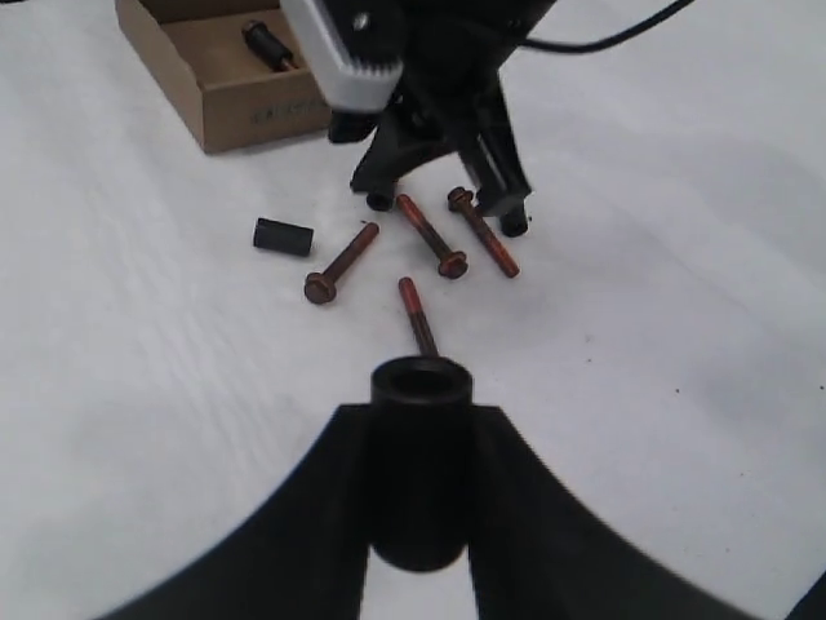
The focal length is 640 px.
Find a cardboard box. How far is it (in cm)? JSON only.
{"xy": [234, 103], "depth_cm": 39.4}
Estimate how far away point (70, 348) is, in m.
0.33
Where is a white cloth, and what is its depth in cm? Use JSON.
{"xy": [168, 355], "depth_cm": 33.4}
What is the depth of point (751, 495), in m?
0.36
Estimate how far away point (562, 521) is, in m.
0.08
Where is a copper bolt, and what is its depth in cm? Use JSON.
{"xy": [460, 200], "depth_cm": 43.2}
